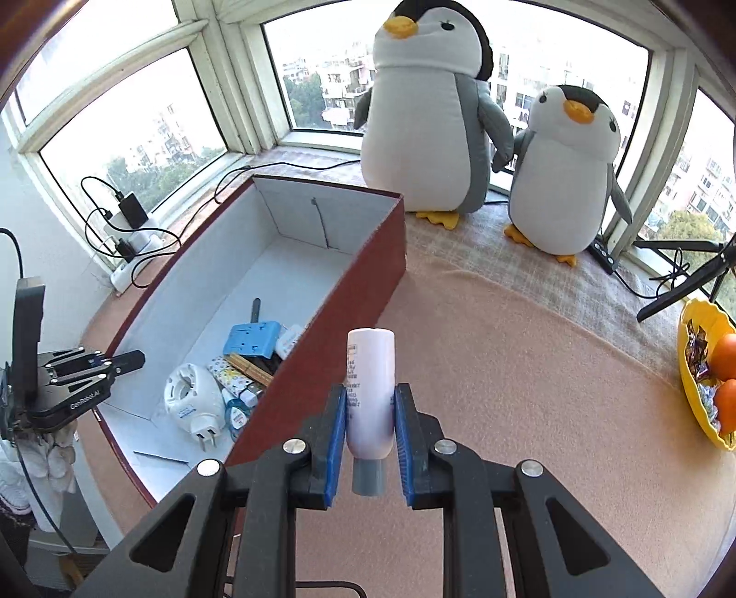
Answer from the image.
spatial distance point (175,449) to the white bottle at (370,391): 0.27 m
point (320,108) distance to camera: 0.45 m
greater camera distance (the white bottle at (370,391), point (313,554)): point (313,554)
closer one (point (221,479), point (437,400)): point (221,479)
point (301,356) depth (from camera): 0.17 m
